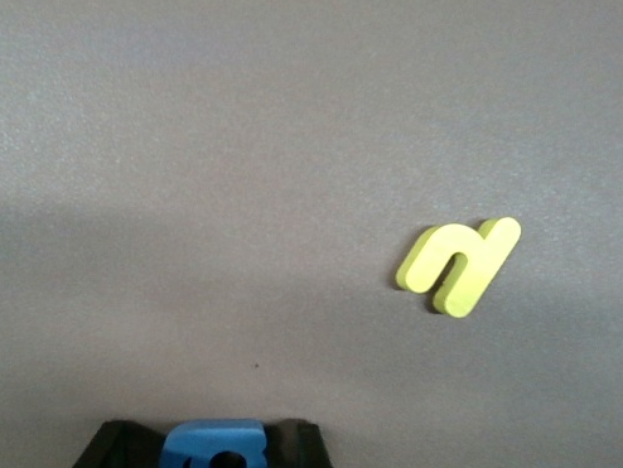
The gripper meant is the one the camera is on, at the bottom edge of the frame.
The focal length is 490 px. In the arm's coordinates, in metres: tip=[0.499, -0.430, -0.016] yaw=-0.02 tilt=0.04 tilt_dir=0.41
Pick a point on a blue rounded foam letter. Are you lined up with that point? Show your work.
Blue rounded foam letter: at (197, 448)
Spot straight below the gripper: (211, 461)
Offset right in the image ≈ -0.003 m
Offset up in the image ≈ 0.012 m
Image right, in the arm's axes = (cos(yaw), sin(yaw)) = (cos(-0.02), sin(-0.02)) = (1.000, -0.020)
Image up, in the arm's axes = (-sin(yaw), cos(yaw)) = (0.020, 1.000)
Move = offset right × image right + offset up × image up = -0.003 × (1.000, -0.020) + 0.012 × (0.020, 1.000) = (-0.003, 0.012) m
Goal = tip + move = (0.499, -0.430) + (-0.003, 0.012) = (0.496, -0.418) m
Length of the move = √((-0.003)² + 0.012²) = 0.012 m
Lined up (within 0.02 m)? 0.012 < 0.02, so yes
